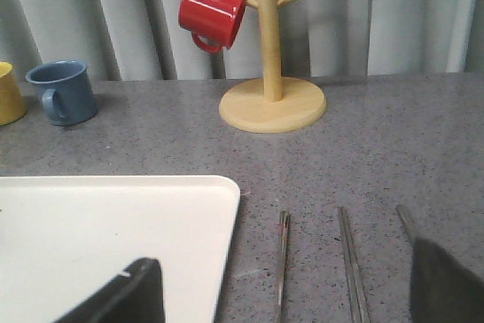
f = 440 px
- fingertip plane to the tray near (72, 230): 0.270 metres
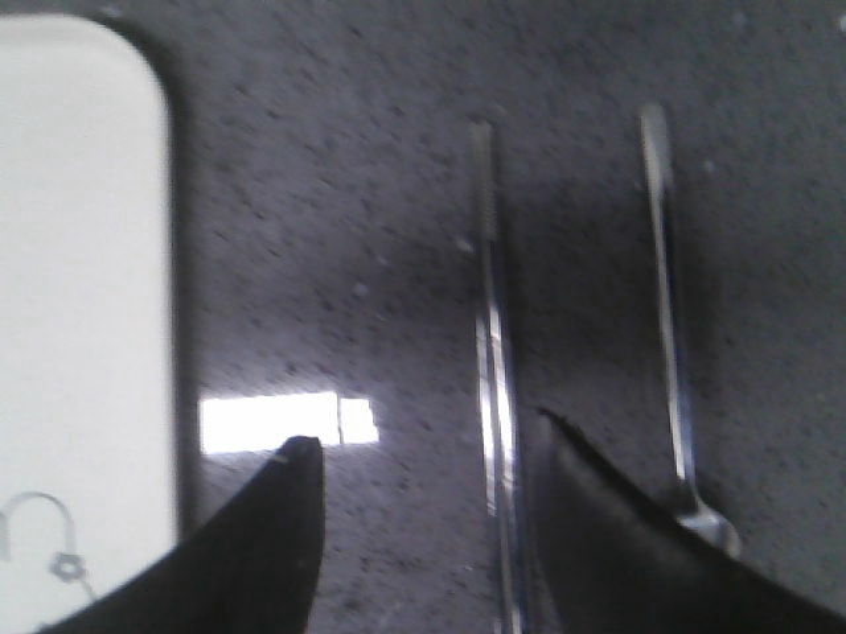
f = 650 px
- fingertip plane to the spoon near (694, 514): 0.091 metres
